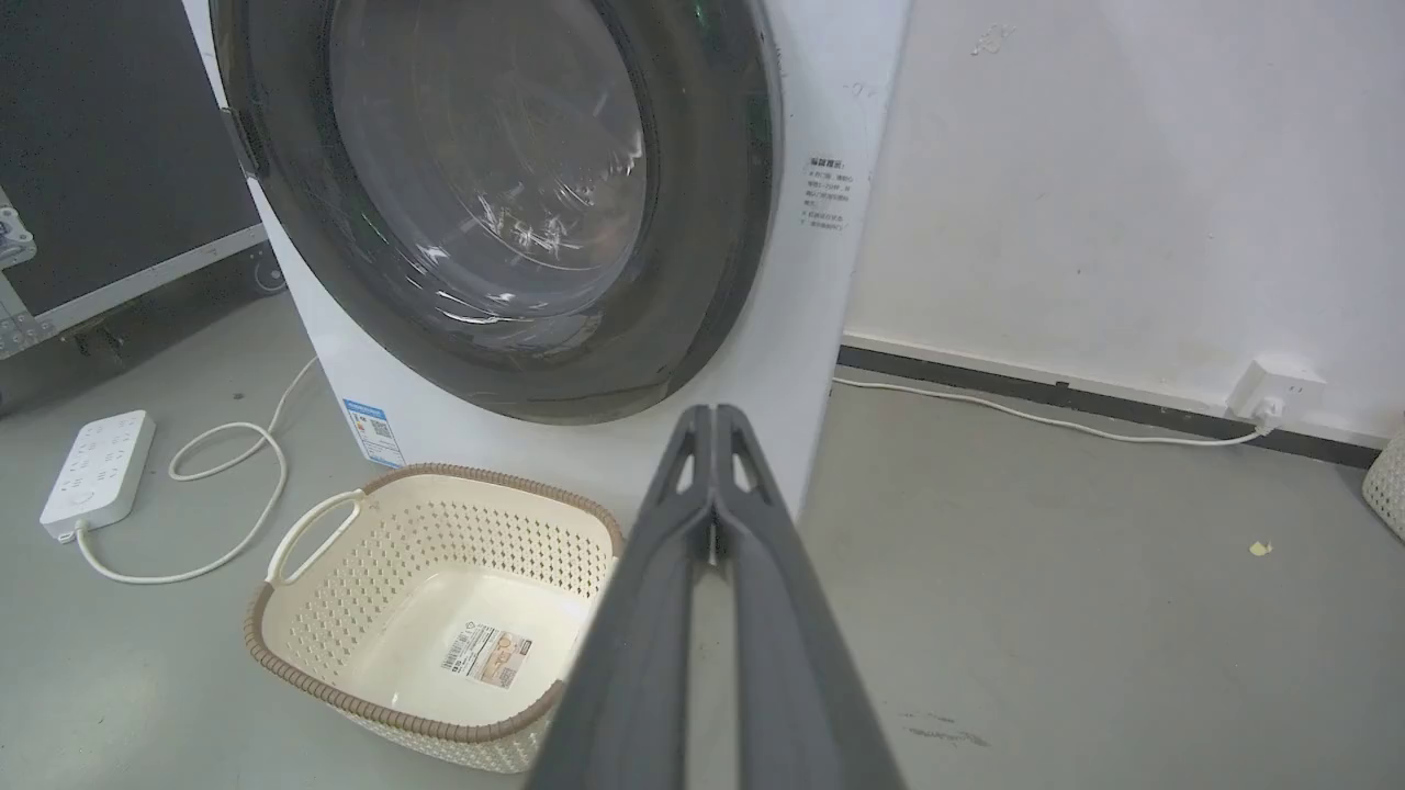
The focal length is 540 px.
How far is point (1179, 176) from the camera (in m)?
0.732
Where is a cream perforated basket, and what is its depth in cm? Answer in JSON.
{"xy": [422, 627], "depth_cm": 60.0}
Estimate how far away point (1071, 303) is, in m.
0.870
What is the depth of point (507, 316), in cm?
51.3
